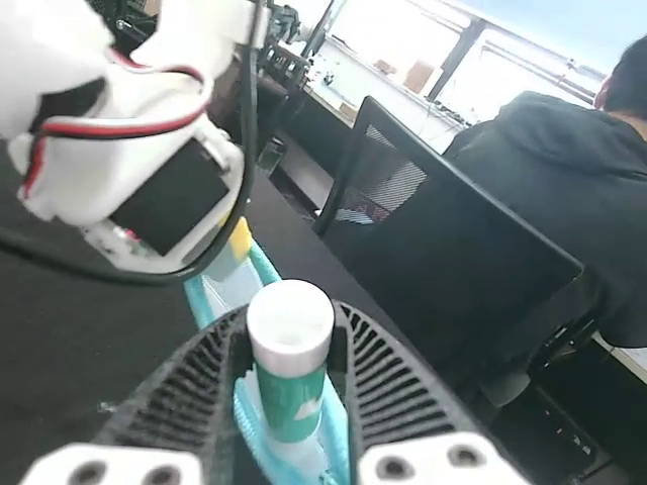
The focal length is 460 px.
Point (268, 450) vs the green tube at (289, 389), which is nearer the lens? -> green tube at (289, 389)
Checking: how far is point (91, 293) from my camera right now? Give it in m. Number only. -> 0.315
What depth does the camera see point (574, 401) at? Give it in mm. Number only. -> 1188
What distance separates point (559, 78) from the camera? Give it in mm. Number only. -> 2245
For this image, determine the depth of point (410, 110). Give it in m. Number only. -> 2.402
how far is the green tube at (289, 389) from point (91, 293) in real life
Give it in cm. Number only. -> 24.2
